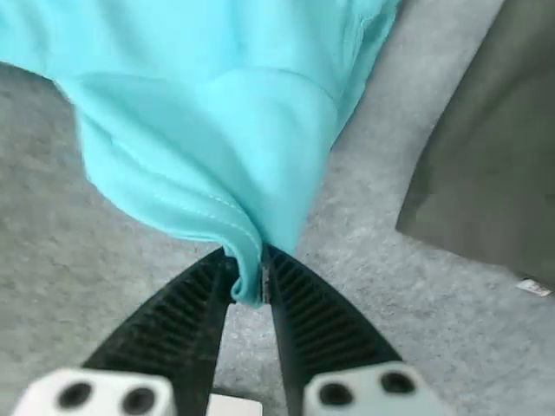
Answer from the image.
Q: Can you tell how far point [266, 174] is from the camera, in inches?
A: About 6.3 inches
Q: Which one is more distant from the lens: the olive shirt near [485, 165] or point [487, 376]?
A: Point [487, 376]
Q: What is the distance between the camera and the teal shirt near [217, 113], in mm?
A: About 166 millimeters
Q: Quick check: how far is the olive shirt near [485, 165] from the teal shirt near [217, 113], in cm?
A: About 12.5 centimeters
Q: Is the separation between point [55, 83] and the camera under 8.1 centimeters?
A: No
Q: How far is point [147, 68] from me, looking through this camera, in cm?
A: About 17.3 centimeters
